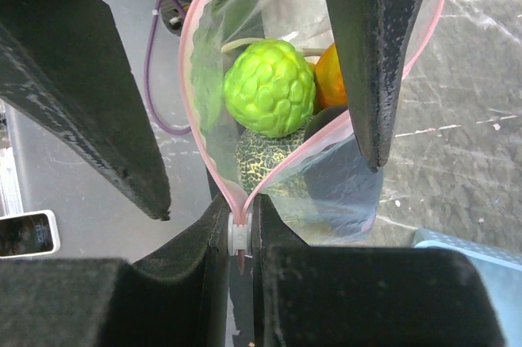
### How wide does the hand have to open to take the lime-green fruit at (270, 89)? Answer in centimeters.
6.9 cm

